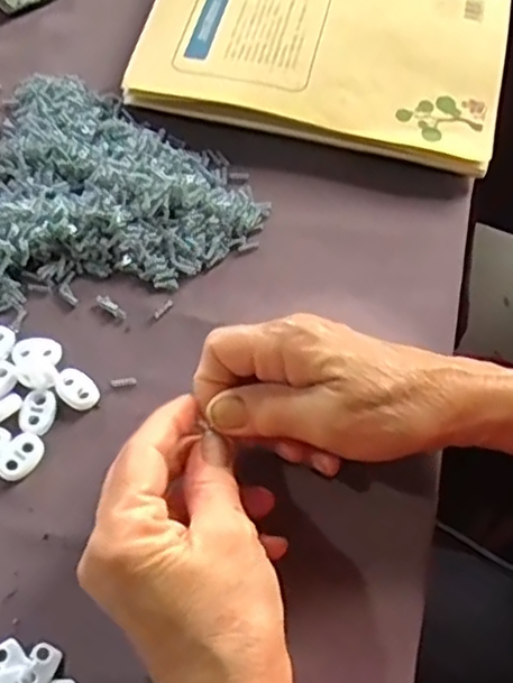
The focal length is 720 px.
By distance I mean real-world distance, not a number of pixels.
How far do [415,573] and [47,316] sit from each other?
215mm

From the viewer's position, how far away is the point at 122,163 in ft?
1.278

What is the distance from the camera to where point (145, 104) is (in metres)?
0.420

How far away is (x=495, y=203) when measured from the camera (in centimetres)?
69.1

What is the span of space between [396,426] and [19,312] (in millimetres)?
200

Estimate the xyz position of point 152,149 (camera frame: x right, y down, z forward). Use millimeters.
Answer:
(-56, -103, 401)

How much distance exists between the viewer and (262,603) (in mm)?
248

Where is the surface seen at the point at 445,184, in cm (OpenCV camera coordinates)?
(10.8, -9.0, 41.3)

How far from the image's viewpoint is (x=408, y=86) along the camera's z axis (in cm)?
41.6

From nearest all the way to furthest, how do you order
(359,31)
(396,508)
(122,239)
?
(396,508), (122,239), (359,31)

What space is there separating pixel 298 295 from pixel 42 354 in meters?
0.130

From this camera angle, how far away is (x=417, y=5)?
17.49 inches

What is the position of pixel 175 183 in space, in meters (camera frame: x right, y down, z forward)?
(-0.042, -0.083, 0.388)

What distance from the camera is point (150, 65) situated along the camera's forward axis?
0.420 m

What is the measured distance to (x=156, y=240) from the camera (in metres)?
0.380

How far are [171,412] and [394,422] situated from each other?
8.8 cm

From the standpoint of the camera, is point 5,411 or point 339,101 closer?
point 5,411

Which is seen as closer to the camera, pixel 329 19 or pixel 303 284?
pixel 303 284

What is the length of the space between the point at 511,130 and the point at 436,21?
0.698 feet

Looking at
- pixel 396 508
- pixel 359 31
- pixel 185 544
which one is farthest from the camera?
pixel 359 31

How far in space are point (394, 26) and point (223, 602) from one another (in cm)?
34.9

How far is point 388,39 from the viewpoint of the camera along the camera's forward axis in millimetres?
430
